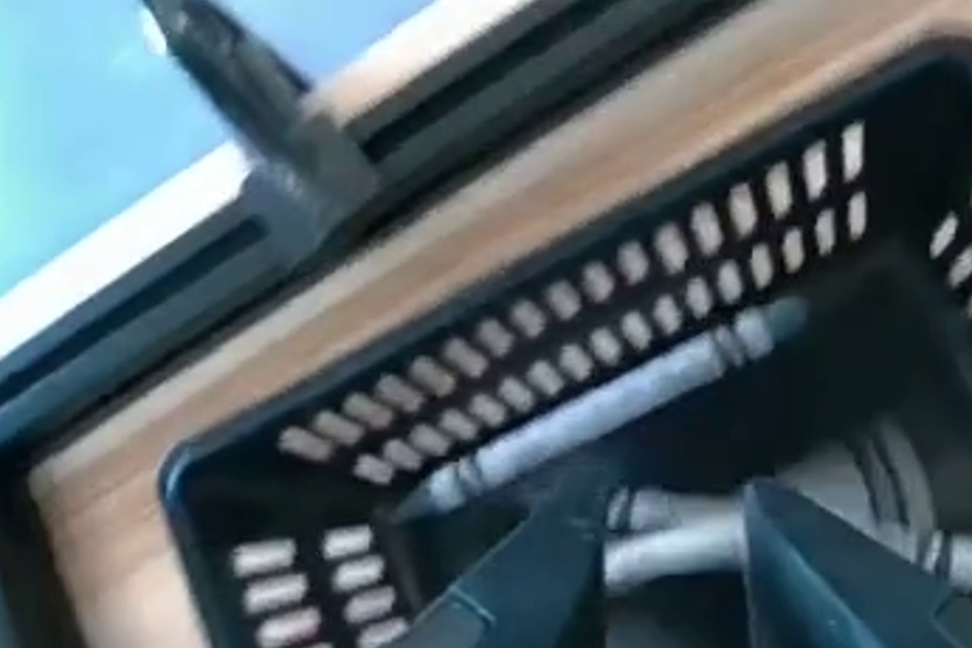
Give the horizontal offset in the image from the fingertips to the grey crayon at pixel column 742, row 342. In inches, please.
Right: 0.7 inches.
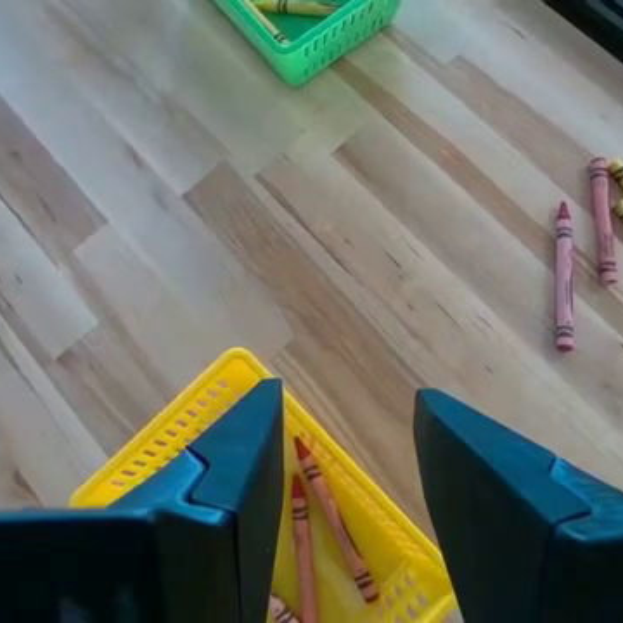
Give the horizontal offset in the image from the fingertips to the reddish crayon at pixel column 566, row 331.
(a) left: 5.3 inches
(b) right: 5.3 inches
(b)
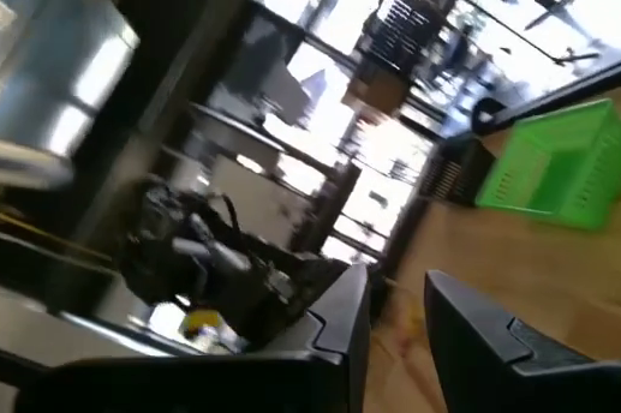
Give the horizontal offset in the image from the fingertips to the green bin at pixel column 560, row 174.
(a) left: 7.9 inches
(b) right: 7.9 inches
(b)
